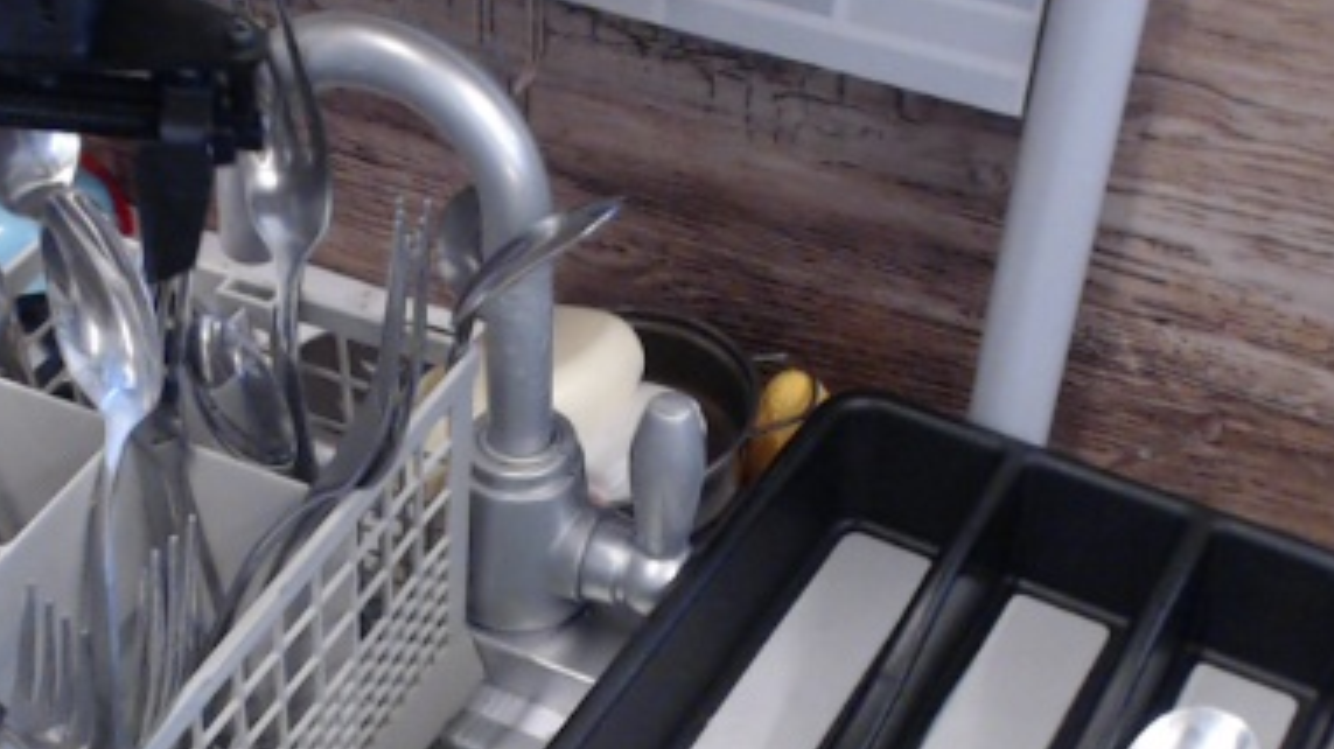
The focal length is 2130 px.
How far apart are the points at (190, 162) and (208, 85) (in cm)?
1.7
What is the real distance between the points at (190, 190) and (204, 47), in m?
0.034
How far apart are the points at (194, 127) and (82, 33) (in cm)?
3.1
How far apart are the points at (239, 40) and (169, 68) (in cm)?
1.6
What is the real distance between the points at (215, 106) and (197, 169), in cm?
1.5
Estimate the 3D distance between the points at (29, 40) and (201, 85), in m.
0.038
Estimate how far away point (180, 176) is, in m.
0.472
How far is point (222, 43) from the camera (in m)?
0.455
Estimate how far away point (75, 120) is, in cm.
47.2
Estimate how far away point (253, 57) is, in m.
0.454
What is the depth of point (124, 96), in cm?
47.0
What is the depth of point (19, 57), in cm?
44.9
